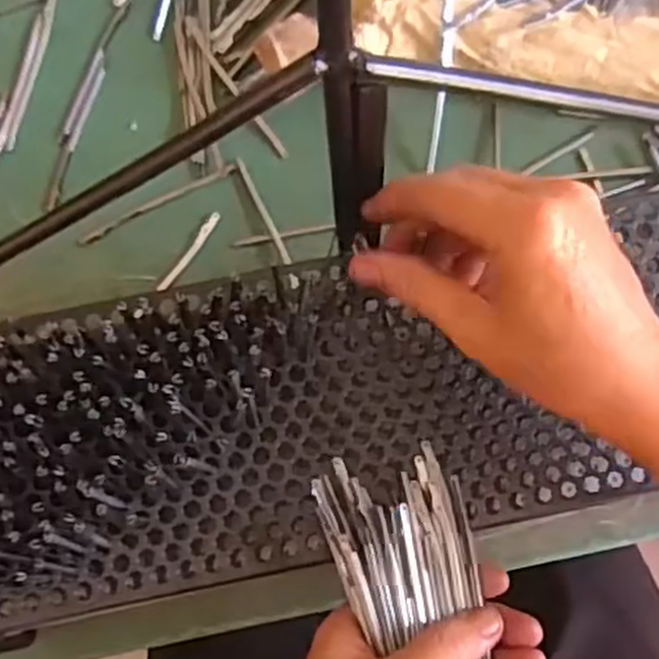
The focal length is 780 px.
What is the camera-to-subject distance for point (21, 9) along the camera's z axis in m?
0.534

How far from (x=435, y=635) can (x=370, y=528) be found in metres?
0.053

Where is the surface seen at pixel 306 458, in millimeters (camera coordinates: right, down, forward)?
(-10, 61, 357)

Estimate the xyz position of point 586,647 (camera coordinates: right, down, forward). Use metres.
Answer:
(0.157, 0.194, 0.447)

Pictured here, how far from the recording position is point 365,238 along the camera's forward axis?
0.353 meters

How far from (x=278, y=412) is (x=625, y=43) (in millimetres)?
302

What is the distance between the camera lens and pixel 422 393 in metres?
0.365

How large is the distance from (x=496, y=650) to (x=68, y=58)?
0.431 meters

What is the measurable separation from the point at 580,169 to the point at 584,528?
21.6 cm

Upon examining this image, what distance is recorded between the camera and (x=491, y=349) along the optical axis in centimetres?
28.9

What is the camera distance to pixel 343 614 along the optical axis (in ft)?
1.076

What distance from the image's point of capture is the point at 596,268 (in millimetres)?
272

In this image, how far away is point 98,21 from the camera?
52.8 centimetres

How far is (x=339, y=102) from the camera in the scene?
10.39 inches

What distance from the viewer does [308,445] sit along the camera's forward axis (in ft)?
1.179

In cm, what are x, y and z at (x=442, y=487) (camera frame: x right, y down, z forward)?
(5.1, 7.1, 33.9)

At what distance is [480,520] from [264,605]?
0.477 feet

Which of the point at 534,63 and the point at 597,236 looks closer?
the point at 597,236

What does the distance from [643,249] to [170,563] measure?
0.876 ft
